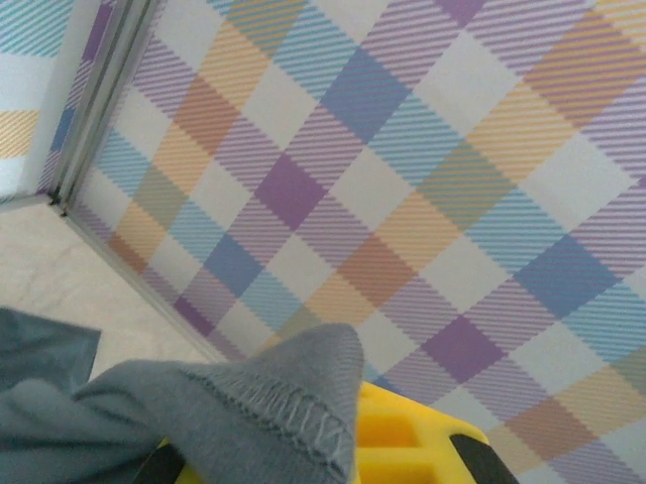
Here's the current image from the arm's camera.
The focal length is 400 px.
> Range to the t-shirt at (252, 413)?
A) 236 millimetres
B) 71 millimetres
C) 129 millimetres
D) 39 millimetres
B
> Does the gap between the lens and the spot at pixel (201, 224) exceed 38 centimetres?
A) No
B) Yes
B
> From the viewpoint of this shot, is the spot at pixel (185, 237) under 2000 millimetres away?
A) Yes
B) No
A
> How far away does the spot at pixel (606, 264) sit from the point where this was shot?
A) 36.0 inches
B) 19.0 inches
B
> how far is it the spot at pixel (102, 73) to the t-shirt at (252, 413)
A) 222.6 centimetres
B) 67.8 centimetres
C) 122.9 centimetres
B
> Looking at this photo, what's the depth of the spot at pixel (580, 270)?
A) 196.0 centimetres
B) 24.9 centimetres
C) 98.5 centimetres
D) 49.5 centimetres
D
